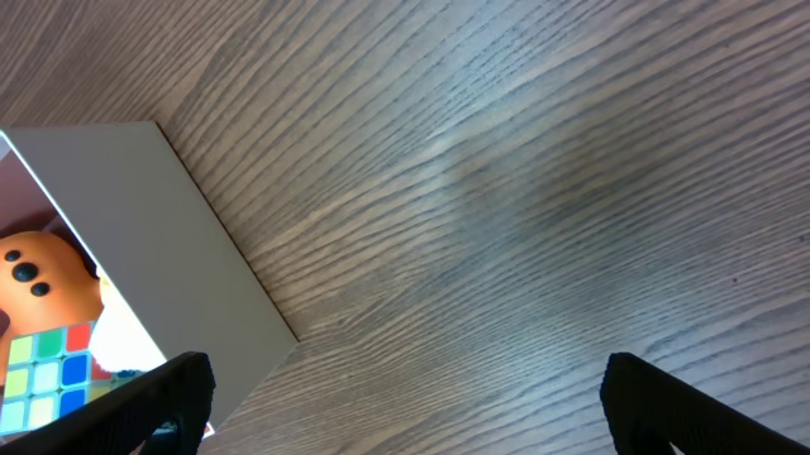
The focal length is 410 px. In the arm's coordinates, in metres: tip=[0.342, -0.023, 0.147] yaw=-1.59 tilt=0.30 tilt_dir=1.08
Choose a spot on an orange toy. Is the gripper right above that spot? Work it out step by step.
Orange toy: pixel (48, 288)
Where the gripper would land: (473, 211)
Offset right in the picture ≈ -0.295 m
Offset up in the picture ≈ -0.070 m
Picture right, in the arm's axes = (cos(yaw), sin(yaw)) = (cos(-1.59), sin(-1.59)) = (-0.019, -1.000)
Picture up, in the arm's axes = (-sin(yaw), cos(yaw)) = (1.000, -0.019)
Move = offset right × picture right + offset up × picture up = -0.295 × (-0.019, -1.000) + (-0.070) × (1.000, -0.019) = (-0.064, 0.296) m
Goal = tip + move = (0.342, -0.023) + (-0.064, 0.296) = (0.278, 0.273) m
Length of the move = √((-0.064)² + 0.296²) = 0.303 m
Lined up (within 0.02 m)? 0.303 ≥ 0.02, so no
